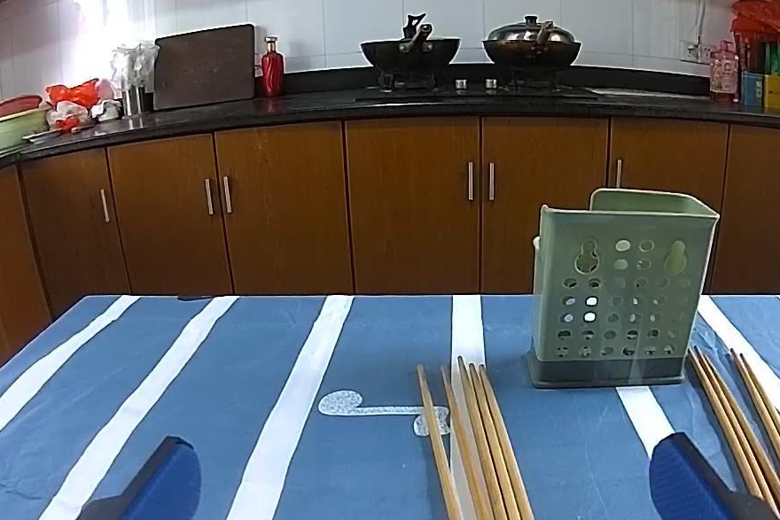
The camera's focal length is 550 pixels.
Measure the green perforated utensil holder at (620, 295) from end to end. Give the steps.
Actual size ≈ 15.7 cm
Opposite edges: (618, 386), (628, 189)
Size in pixels = √((628 − 618)² + (386 − 189)²) = 197 px
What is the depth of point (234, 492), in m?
0.309
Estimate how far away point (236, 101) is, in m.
1.787
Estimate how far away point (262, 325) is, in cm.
52.0
